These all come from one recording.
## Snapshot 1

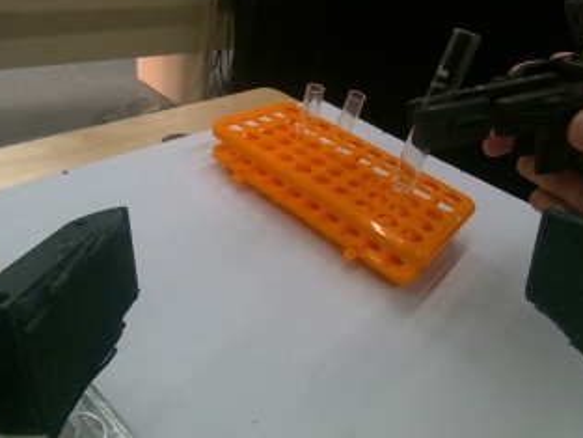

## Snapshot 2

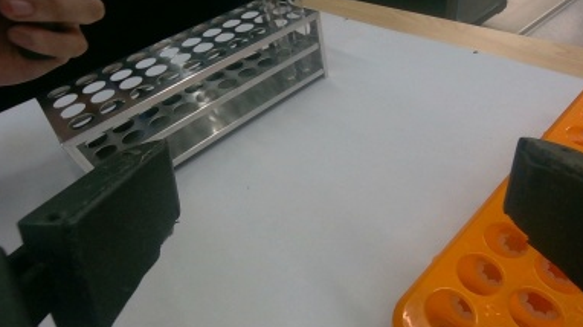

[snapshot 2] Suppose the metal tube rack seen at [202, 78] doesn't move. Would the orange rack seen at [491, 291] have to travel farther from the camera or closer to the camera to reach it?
Farther
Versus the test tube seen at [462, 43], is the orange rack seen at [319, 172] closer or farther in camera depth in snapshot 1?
Farther
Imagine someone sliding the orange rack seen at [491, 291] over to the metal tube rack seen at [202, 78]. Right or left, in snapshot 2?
Left
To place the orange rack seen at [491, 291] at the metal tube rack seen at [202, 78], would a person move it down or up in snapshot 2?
Up
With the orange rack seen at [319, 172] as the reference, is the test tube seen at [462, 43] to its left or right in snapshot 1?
Right
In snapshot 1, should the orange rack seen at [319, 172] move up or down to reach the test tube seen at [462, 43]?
Up
